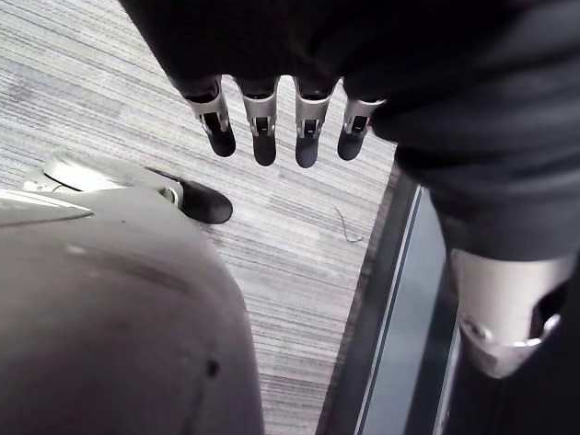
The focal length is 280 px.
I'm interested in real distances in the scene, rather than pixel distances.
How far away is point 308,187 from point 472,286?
0.587m

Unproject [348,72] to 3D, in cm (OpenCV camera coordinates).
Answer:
(1.3, -3.3, 6.5)

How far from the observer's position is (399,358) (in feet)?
1.779

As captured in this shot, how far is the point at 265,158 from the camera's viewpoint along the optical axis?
181 mm

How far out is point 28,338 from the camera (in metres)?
0.065

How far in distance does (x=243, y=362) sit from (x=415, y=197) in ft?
1.873

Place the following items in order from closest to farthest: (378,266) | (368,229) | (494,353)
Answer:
(494,353) → (378,266) → (368,229)

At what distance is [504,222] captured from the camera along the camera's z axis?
6.7 centimetres

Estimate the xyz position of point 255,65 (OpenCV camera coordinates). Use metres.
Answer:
(-0.009, -0.042, 0.080)

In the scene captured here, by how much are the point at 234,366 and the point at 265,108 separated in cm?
11.6

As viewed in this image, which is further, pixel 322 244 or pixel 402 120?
pixel 322 244

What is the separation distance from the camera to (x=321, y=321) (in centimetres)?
65.4

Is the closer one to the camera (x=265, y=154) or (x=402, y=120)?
(x=402, y=120)

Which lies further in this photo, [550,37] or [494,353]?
[494,353]

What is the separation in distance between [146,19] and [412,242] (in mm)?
589

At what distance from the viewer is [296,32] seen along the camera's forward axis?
6.6 cm

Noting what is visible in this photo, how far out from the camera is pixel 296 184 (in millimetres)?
656

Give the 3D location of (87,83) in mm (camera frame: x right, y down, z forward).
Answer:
(-376, -249, 539)

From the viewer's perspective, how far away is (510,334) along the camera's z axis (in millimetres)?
86

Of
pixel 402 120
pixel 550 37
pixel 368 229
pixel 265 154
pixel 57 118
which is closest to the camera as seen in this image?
pixel 550 37

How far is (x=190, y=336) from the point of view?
9.4cm

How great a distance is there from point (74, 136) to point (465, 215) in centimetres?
65.2

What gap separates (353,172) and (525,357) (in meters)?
0.635
